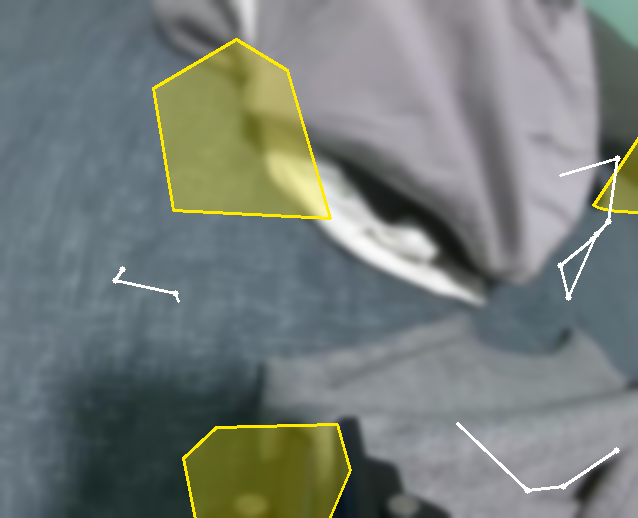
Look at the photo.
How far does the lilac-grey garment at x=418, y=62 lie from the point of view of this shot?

18.4 centimeters.

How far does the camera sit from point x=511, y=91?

19.4 centimeters.

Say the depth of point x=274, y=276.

19.5 centimeters.

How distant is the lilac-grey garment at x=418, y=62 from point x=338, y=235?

10.4 centimeters.

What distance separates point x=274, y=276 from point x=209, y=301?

3.6 centimeters.

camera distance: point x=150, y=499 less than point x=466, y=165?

Yes.

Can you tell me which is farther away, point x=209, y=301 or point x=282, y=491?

Point x=209, y=301.

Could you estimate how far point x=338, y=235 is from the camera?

21.9 centimeters.

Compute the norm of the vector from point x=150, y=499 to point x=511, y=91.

26.5 centimeters.

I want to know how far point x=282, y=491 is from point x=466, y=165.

18.1 centimeters.

